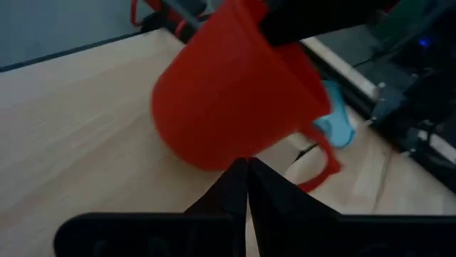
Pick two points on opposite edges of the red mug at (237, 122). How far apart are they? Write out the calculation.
Real size ≈ 11.2 cm
Endpoints: (190, 162), (309, 62)
Size in pixels = √((309 − 190)² + (162 − 62)²) = 155 px
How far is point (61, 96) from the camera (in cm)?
16.9
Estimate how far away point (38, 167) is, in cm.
13.9
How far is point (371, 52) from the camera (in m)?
3.040
